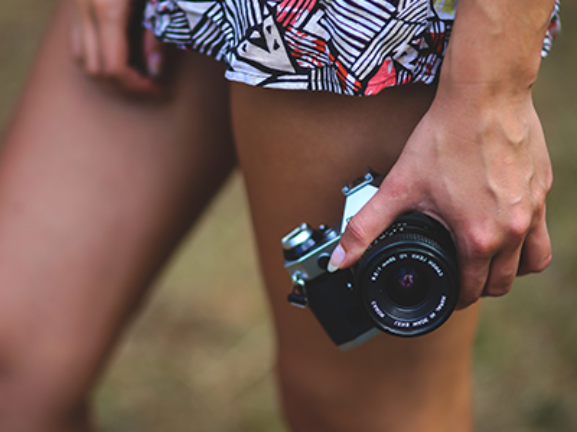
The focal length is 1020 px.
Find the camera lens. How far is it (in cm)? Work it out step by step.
Position in the image: (408, 277)
Opposite edges: (397, 334), (421, 213)
Size in the image = √((421 − 397)² + (334 − 213)²) = 123 px
Real size ≈ 6.5 cm
Depth = focal length × real size ÷ size in the image = 1020 × 6.5 ÷ 123 = 53.9 cm
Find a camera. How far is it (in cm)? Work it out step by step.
Position in the image: (378, 275)
Opposite edges: (286, 270), (457, 280)
Size in the image = √((457 − 286)² + (280 − 270)²) = 171 px
Real size ≈ 9.1 cm
Depth = focal length × real size ÷ size in the image = 1020 × 9.1 ÷ 171 = 54.3 cm
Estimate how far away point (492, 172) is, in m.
0.500
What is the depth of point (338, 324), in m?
0.579
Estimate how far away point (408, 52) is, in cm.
51.4
